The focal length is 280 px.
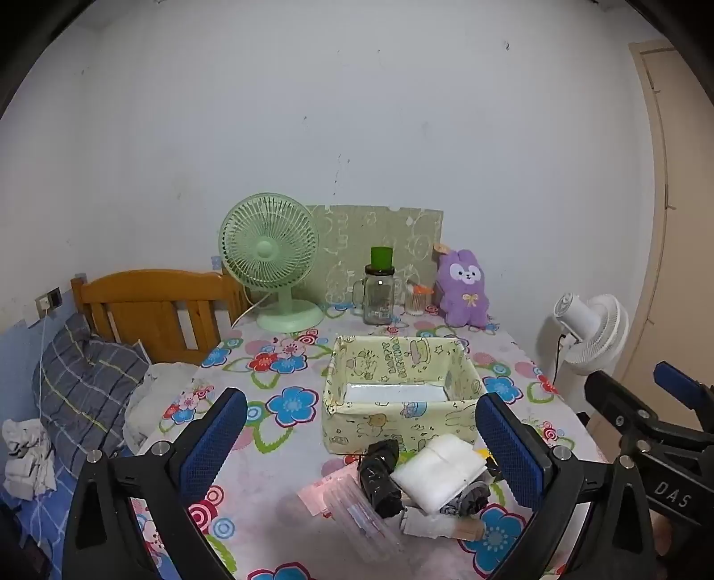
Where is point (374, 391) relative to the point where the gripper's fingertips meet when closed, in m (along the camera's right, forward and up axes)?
(0.024, 0.301, -0.094)

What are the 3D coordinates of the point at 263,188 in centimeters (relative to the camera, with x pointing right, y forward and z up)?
(-26.6, 67.4, 34.3)

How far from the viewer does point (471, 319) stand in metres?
0.667

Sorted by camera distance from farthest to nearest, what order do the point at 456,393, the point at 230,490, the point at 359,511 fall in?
the point at 456,393, the point at 230,490, the point at 359,511

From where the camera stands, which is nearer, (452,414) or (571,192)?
(452,414)

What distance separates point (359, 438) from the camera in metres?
0.303

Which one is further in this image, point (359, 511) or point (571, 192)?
point (571, 192)

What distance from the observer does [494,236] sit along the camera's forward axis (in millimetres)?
731

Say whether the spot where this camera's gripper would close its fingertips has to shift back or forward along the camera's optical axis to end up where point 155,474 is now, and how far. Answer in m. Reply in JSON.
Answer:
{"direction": "back", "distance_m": 0.081}

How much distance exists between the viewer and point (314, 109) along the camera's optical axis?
587mm

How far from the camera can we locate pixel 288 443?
0.340m

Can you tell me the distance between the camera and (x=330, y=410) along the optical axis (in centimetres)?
27.9

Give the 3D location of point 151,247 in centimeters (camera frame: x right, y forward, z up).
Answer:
(-70.7, 71.6, 21.9)

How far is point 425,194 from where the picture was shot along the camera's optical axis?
68.9 centimetres

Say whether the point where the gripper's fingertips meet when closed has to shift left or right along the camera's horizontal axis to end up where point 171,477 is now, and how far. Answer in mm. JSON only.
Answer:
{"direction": "left", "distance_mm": 53}

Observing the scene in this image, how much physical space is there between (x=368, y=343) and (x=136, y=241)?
0.896 meters

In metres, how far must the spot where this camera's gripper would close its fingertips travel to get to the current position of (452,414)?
0.207

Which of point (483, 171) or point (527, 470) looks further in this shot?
point (483, 171)

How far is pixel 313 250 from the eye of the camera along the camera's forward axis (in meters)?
0.555

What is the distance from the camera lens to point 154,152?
0.590 meters

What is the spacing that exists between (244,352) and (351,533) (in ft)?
1.428

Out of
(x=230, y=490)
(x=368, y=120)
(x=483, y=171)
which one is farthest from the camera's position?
(x=483, y=171)

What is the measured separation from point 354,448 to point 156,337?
35.84 inches

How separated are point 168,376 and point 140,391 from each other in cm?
19.2

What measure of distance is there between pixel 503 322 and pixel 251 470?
845mm

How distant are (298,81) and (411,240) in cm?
57.3

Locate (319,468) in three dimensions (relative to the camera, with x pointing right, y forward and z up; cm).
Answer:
(-5.1, 30.4, -19.8)
